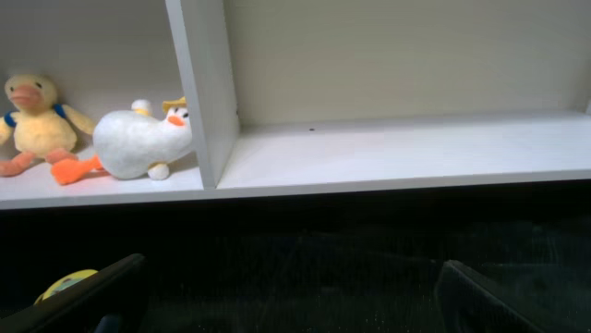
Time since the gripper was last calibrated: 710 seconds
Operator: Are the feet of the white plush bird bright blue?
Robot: No, the white plush bird's feet are orange.
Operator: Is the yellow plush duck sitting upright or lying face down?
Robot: sitting upright
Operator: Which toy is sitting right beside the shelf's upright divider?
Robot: the white plush bird
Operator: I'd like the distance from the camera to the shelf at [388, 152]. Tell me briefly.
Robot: Estimated at 0.366 m.
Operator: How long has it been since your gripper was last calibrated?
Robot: 710 seconds
